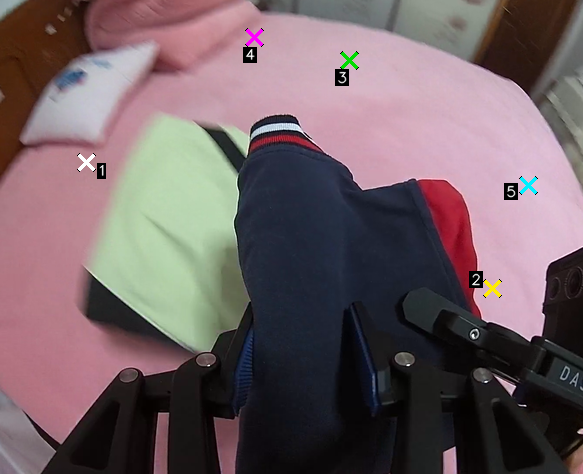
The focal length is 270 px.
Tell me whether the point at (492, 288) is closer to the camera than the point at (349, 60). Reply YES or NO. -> YES
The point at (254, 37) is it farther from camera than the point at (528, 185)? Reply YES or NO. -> YES
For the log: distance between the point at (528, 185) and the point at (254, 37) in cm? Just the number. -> 106.4
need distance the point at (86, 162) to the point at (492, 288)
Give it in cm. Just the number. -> 91.6
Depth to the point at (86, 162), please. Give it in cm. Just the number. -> 46.0
